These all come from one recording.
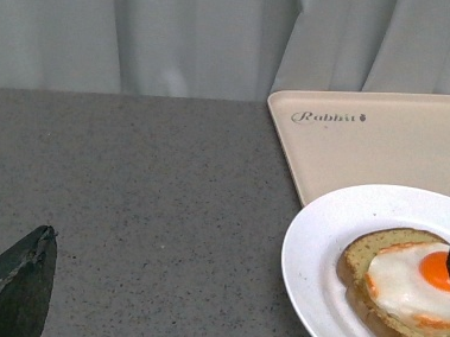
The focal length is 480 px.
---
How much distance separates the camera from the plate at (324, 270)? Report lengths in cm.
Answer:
38.7
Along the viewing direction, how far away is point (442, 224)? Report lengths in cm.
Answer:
44.0
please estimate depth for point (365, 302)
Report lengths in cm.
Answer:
35.0
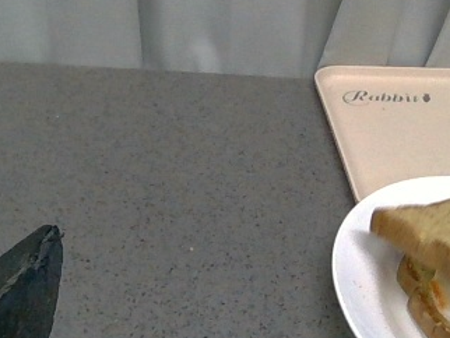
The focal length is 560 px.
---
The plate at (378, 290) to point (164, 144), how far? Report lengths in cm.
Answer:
24.6
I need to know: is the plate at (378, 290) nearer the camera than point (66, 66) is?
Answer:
yes
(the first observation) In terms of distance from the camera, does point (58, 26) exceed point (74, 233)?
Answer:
yes
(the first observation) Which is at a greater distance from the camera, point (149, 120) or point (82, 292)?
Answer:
point (149, 120)
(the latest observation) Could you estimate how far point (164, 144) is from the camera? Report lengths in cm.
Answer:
52.7
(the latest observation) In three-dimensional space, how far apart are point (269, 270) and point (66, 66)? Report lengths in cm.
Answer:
37.7
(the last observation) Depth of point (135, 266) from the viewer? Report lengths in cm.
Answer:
40.2
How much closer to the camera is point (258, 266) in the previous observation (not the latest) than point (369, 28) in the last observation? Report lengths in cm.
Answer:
20.9
